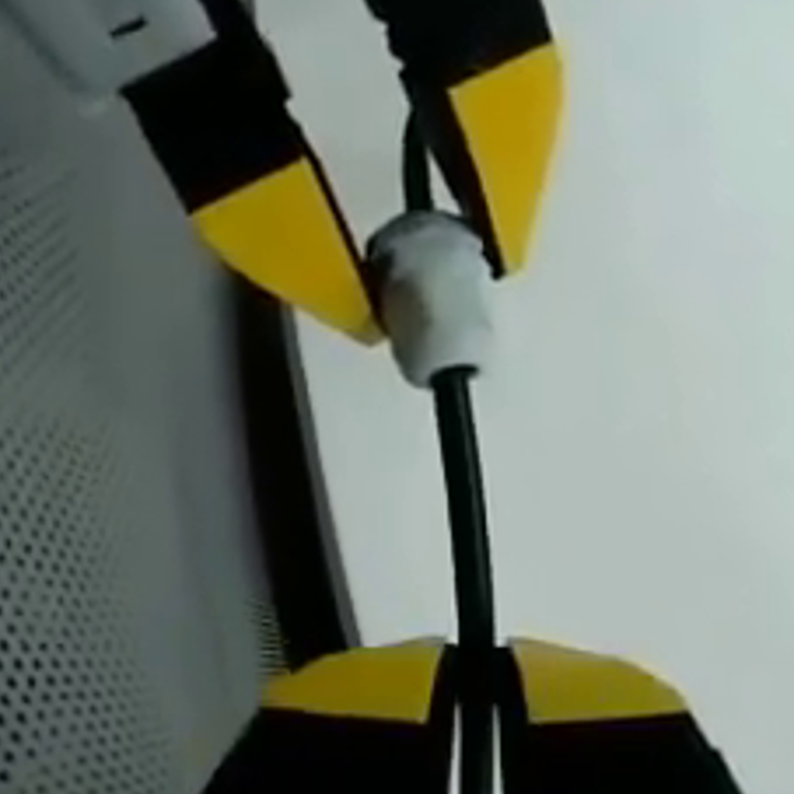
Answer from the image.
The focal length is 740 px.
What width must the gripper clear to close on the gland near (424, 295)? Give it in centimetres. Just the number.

1.9

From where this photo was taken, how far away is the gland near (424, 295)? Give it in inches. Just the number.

4.6

